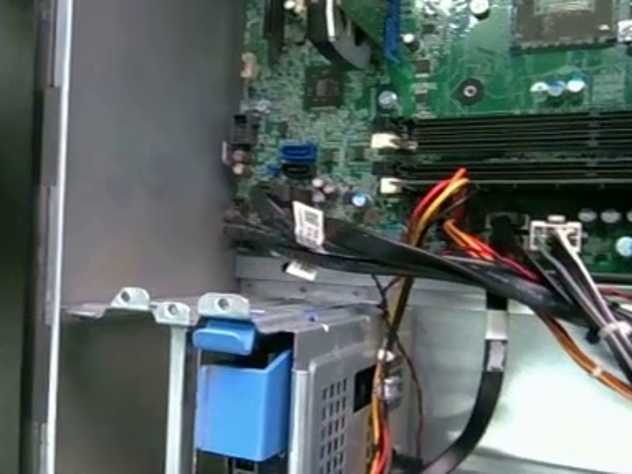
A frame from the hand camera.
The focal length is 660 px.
### Of the two, the point at <320, 448> and the point at <515, 331>, which is closest to the camera?
point at <320, 448>

### Has the point at <189, 197> got more than 20 centimeters of space between it and the camera?
yes

### Measure how far the point at <78, 387> and the point at <555, 271> are from each other. (in centimeters) Number only.
18

### How far off is the point at <78, 387> from whoever took this picture in centimeters? Number only.
24

